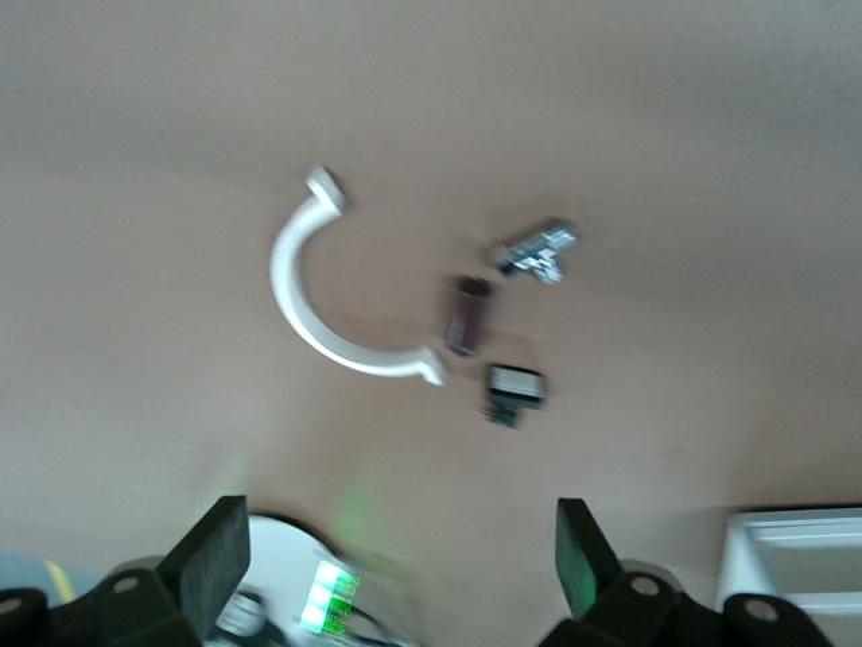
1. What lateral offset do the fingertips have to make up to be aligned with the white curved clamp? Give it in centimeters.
For the white curved clamp: 7.1 cm to the left.
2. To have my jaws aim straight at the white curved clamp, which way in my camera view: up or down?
Head up to aim at the white curved clamp.
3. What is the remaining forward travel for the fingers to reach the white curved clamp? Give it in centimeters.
23.0 cm.
